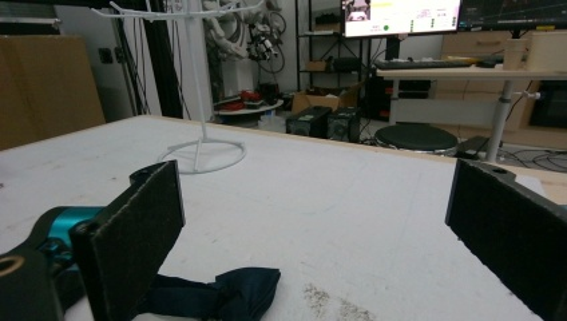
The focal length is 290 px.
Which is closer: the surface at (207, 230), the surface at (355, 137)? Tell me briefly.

The surface at (207, 230), I think.

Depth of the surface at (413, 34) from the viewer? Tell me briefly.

About 159.6 centimeters.

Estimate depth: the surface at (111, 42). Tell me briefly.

Approximately 191.2 centimeters.

